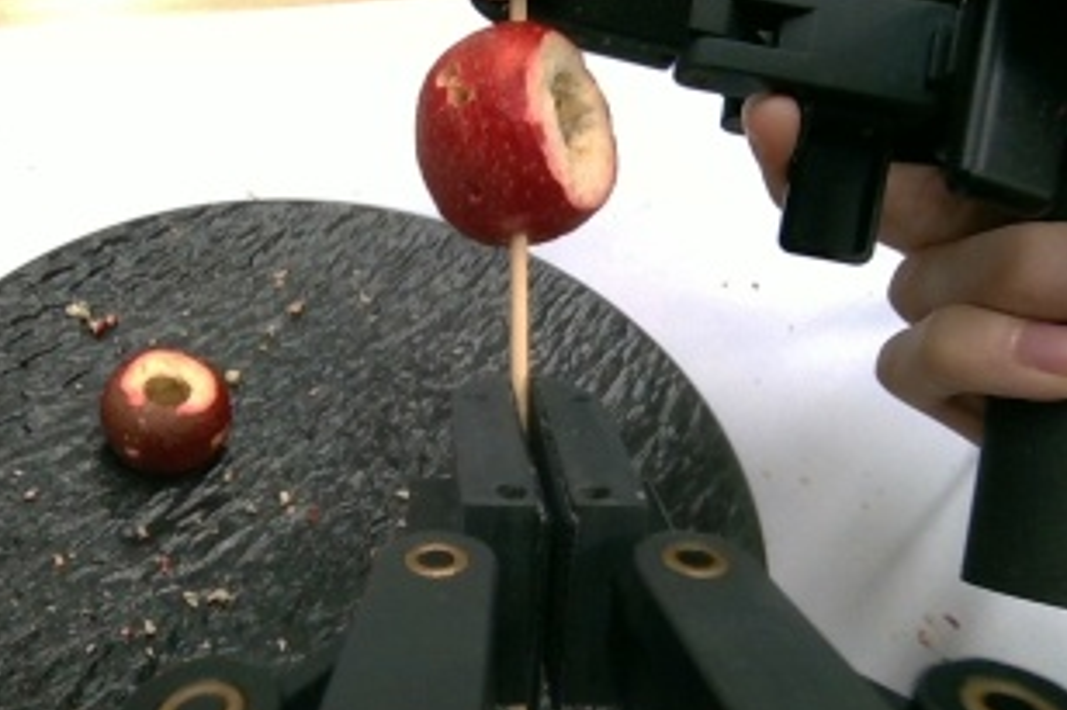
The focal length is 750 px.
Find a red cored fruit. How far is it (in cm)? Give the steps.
Pixel: (164, 396)
Edges: (102, 410), (230, 410)
Size in pixels = 230 - 102 = 128 px
Real size ~ 2.8 cm
Depth = focal length * real size / size in pixels = 750 * 2.8 / 128 = 16.4 cm
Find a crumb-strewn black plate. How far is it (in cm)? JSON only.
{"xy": [12, 611], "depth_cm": 14.4}
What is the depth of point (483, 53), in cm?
8.6
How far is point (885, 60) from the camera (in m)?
0.140
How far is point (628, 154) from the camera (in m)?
0.378
